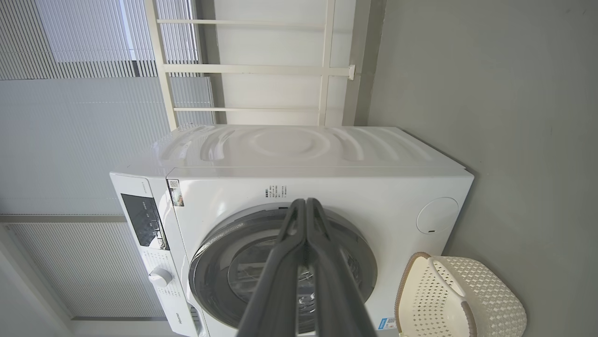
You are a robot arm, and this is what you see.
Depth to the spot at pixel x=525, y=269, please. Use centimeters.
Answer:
Close to 40.2 cm.
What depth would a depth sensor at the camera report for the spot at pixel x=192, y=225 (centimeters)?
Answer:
46.6 cm.
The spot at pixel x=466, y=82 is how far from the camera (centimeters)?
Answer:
The depth is 54.0 cm.
